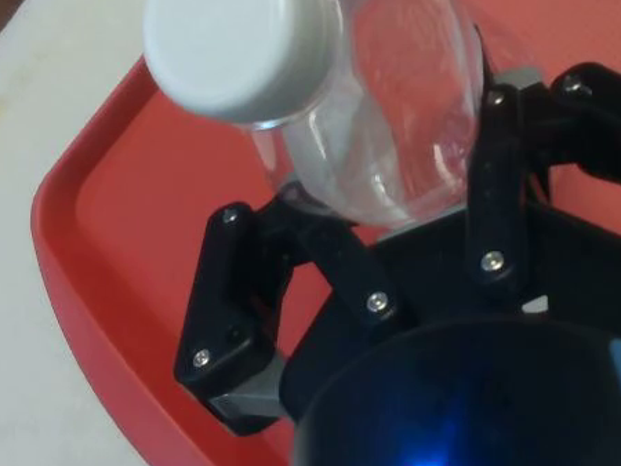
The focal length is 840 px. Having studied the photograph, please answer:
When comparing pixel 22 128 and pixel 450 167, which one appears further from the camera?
pixel 22 128

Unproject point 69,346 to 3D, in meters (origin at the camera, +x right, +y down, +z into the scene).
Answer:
(-0.110, 0.052, 0.389)

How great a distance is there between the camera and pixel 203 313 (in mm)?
182

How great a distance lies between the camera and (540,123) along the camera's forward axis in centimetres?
17.7

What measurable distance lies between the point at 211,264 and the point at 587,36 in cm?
22.2

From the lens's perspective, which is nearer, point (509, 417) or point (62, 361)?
point (509, 417)

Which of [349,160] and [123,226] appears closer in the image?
[349,160]

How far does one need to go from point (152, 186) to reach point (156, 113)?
0.118 feet

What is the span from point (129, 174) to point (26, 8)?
11.3 cm

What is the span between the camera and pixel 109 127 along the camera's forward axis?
40.9cm

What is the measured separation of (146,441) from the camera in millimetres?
368

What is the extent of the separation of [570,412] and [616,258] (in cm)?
3.9

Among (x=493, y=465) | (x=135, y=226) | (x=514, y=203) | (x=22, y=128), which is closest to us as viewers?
(x=493, y=465)

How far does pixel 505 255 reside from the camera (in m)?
0.145

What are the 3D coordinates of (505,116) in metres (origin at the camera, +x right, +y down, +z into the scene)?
(0.040, -0.024, 0.173)

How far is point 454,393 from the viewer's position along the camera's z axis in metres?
0.120

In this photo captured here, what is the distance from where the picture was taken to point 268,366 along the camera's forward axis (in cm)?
17.6

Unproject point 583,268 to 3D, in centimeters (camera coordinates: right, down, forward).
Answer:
(4.7, 0.6, 14.3)

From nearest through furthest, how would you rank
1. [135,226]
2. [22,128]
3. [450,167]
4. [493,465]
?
[493,465], [450,167], [135,226], [22,128]

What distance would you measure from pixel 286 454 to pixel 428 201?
222mm

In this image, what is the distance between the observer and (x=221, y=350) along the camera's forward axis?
173mm

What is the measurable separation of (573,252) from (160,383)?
261mm

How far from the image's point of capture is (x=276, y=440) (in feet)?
1.224
